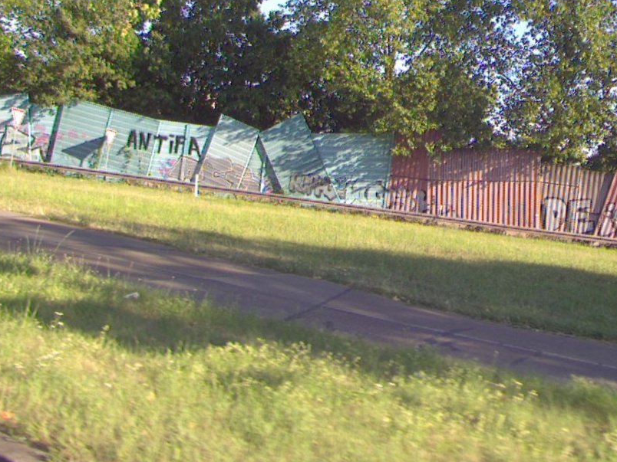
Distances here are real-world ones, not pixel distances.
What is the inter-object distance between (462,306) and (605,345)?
2.41 meters

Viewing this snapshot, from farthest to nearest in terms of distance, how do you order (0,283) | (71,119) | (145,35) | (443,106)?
(145,35)
(71,119)
(443,106)
(0,283)

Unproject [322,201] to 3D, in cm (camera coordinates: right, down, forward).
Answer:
(94, -169, 4531)

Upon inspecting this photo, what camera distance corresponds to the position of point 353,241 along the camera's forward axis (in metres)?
20.1

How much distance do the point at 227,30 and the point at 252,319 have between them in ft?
144

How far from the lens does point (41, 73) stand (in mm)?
50782

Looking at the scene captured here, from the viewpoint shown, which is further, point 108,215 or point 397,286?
point 108,215

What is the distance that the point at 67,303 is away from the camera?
7372 mm

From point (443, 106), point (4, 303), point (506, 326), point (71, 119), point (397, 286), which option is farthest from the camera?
point (71, 119)

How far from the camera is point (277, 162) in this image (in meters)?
46.1

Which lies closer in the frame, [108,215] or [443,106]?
[108,215]

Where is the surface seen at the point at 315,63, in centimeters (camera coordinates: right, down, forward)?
(52, -981, 4659)

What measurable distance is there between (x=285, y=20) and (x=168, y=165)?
1107cm

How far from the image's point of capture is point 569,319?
432 inches

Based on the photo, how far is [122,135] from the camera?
4873cm

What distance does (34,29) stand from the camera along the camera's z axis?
2032 inches

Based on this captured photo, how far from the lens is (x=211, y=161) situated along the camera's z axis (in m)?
47.2

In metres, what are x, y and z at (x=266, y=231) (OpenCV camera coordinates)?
(-1.07, 0.02, 21.55)

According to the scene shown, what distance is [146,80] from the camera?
167 ft

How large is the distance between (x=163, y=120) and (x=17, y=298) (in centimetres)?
4601

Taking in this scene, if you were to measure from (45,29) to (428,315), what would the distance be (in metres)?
47.2

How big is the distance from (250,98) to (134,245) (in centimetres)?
3408

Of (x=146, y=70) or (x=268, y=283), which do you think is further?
(x=146, y=70)
